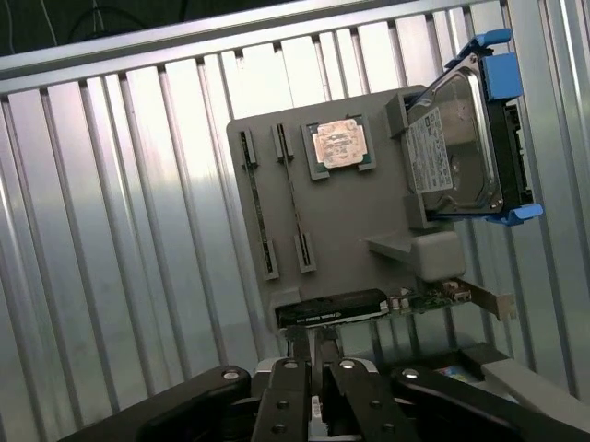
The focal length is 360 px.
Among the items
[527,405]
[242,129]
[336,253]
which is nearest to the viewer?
[527,405]

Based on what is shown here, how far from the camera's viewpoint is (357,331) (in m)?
0.375

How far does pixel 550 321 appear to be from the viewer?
15.06 inches

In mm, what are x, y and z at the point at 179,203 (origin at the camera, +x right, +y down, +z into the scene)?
(-116, -22, 367)

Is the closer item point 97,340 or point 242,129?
point 242,129

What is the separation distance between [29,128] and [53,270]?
14.5 centimetres

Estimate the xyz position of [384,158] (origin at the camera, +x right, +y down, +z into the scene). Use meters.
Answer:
(0.091, -0.067, 0.363)

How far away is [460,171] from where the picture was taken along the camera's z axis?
255 mm

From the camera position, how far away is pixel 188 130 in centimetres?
36.6

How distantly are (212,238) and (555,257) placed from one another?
0.361m

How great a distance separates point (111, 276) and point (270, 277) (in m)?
0.167

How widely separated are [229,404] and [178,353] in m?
0.304

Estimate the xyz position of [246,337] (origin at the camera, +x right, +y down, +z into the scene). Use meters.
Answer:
(-0.049, 0.115, 0.372)

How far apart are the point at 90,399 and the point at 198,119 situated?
30.9 cm

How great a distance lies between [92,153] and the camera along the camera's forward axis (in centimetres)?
36.4

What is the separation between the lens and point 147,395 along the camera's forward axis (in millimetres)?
371

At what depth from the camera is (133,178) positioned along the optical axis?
366 millimetres

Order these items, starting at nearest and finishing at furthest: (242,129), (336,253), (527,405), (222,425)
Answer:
(222,425), (527,405), (242,129), (336,253)

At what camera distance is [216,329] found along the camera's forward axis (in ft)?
1.218

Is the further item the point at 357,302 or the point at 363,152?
the point at 363,152

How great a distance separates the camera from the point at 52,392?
0.370 meters

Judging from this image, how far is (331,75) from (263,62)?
0.070m

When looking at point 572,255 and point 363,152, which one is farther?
point 572,255
